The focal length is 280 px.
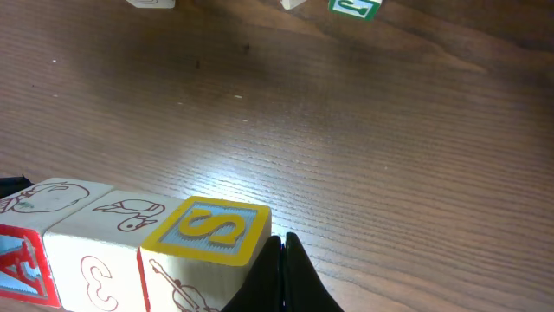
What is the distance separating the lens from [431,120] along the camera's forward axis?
19.0 cm

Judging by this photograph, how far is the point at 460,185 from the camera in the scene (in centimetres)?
19.4

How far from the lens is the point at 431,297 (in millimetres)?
206

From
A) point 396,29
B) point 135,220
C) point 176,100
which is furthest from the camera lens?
point 176,100

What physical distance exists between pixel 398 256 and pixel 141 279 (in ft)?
0.611

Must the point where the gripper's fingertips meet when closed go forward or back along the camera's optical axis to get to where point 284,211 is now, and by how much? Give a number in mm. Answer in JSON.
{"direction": "forward", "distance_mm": 113}

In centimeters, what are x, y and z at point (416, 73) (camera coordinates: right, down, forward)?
(9.6, -5.5, 18.7)

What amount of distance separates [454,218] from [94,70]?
0.284m

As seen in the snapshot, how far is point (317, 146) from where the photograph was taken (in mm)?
200

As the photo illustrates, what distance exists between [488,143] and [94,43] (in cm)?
28.9

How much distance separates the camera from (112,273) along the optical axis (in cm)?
7.5

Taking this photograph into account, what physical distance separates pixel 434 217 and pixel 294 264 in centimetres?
16.9

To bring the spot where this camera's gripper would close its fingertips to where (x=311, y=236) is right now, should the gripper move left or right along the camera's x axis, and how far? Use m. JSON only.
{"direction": "right", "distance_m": 0.028}

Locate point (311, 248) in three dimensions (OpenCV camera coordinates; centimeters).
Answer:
(2.7, 7.0, 21.0)

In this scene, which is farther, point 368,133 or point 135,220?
point 368,133

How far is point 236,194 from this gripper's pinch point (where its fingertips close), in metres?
0.119

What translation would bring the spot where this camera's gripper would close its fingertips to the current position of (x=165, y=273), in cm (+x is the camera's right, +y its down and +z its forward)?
(-2.8, -0.4, -2.3)

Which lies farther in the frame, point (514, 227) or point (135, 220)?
point (514, 227)

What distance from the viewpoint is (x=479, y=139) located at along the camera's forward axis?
0.620 ft

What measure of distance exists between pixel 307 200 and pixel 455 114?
11.7cm

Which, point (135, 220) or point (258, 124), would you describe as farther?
point (258, 124)

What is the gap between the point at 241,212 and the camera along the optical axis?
0.287ft

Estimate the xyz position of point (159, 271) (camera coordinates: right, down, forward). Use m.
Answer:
(-0.029, 0.030, 0.072)

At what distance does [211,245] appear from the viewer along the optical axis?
74mm

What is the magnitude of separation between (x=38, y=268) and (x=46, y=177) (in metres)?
0.185

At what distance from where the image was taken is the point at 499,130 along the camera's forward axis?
18.7cm

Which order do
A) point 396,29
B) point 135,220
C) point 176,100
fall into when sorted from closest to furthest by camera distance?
point 135,220 → point 396,29 → point 176,100
